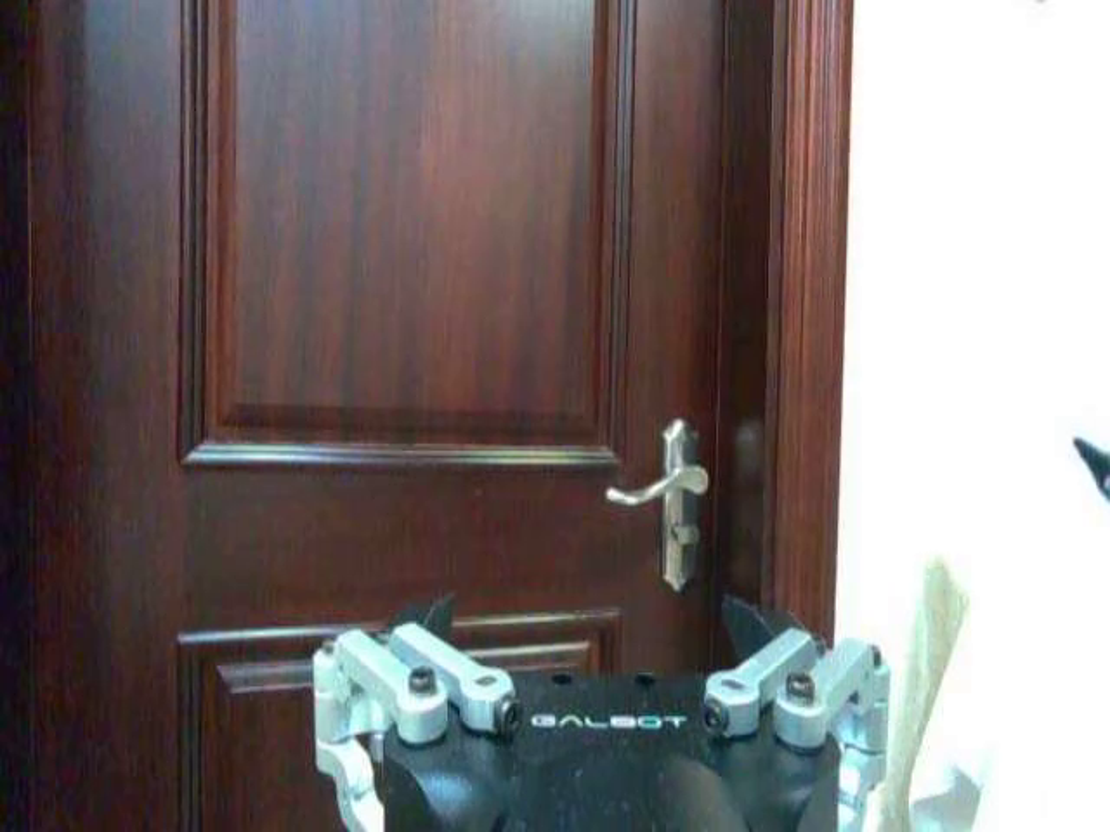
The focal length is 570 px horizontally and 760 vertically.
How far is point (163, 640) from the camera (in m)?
0.534
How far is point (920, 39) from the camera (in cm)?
62.2
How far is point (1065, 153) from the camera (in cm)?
66.0
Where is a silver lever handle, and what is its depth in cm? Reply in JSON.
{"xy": [691, 477], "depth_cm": 61.2}
